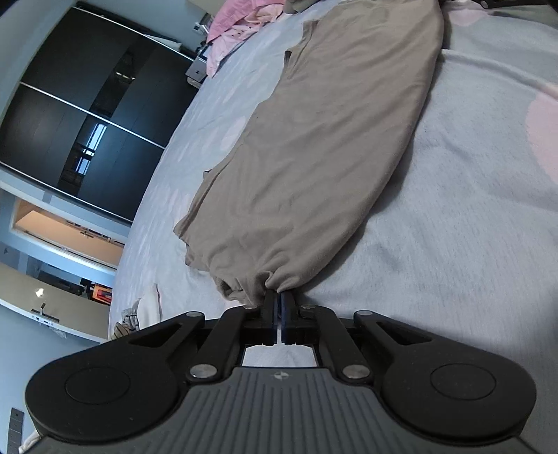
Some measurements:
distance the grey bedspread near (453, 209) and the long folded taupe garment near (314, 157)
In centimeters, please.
12.1
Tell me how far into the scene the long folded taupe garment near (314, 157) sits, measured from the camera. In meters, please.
0.202
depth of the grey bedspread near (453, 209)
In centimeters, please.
10.8
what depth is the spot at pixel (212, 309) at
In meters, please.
0.256
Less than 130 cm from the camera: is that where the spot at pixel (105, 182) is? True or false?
False.
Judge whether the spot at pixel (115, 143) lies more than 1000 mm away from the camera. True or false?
True.
